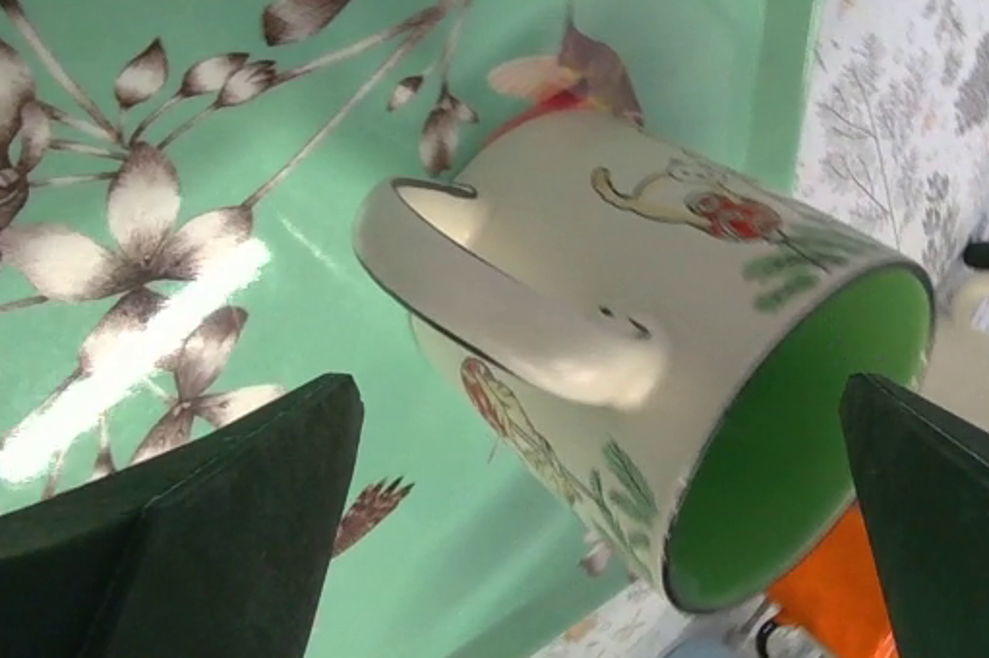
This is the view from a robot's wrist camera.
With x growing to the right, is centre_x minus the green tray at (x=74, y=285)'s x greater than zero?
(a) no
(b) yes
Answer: b
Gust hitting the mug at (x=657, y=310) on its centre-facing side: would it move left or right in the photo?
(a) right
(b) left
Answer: a
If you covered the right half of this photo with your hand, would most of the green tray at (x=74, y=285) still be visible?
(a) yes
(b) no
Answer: a
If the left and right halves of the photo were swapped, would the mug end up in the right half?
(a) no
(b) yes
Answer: a
